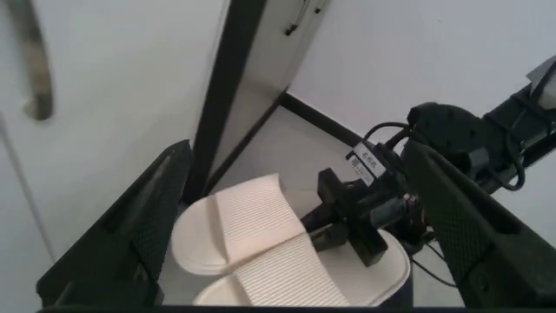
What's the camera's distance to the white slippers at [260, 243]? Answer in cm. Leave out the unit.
26.7
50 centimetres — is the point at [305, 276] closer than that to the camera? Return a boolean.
True
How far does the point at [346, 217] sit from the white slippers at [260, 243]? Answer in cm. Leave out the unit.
9.0
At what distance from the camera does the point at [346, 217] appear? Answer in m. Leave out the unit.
0.284
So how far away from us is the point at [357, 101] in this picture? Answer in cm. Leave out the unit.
119.1
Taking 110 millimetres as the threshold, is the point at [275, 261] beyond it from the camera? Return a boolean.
True
